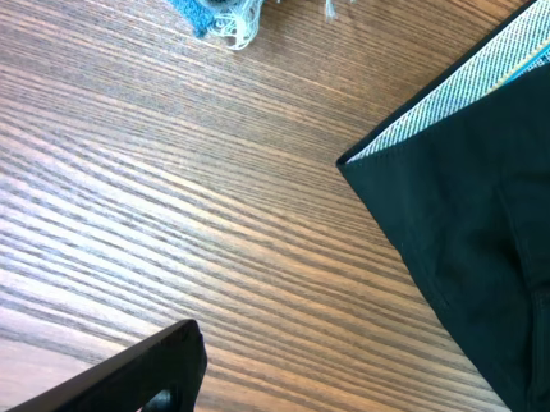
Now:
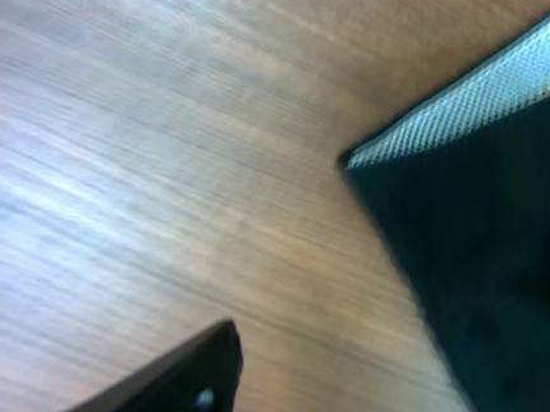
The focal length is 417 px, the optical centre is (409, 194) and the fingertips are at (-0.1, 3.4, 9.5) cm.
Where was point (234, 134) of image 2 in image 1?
[272, 158]
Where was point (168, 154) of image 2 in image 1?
[231, 176]
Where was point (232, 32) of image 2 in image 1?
[265, 94]
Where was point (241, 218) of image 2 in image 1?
[281, 213]
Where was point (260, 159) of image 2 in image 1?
[290, 173]
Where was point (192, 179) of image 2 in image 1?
[248, 191]
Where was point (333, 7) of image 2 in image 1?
[327, 69]
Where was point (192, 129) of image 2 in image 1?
[245, 158]
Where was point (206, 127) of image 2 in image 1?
[254, 156]
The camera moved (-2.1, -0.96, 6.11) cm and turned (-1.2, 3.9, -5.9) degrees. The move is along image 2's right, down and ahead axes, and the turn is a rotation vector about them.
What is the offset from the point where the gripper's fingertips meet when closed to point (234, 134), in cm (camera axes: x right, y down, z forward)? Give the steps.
In image 1: (272, 158)
Lens distortion: small, but the parallax is too slight for a reliable depth
Estimated depth ≈ 12.6 cm
Right of the camera = (x - centre x) * depth / focal length = (234 - 409) * 12.6 / 417 = -5.3 cm
Down from the camera = (y - centre y) * depth / focal length = (134 - 194) * 12.6 / 417 = -1.8 cm
Offset = (right, down, depth) - fingertips = (-5.3, -1.8, 12.6) - (-0.1, 3.4, 9.5) = (-5.2, -5.2, 3.1) cm
Is that point where the fingertips would close? no
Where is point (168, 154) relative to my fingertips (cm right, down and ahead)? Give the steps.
In image 1: (231, 176)
Lens distortion: small
With the camera's turn undone = (231, 176) rotated by (1.2, -3.9, 5.9) degrees = (199, 146)
Shift in x = 199 - 168 = 31 px
Pixels from centre = 199 - 409 = -210 px
Depth = (focal length * move right - pixels from centre * move ahead) / shift = (417 * (-2.1) - (-210) * 6.11) / 31 = (-875.7 - (-1283.1)) / 31 = 407.4 / 31 = 13.1 cm
Right of the camera = (x - centre x) * depth / focal length = (168 - 409) * 13.1 / 417 = -7.6 cm
Down from the camera = (y - centre y) * depth / focal length = (154 - 194) * 13.1 / 417 = -1.3 cm
Offset = (right, down, depth) - fingertips = (-7.6, -1.3, 13.1) - (-0.1, 3.4, 9.5) = (-7.5, -4.7, 3.6) cm
Is that point where the fingertips would close? no
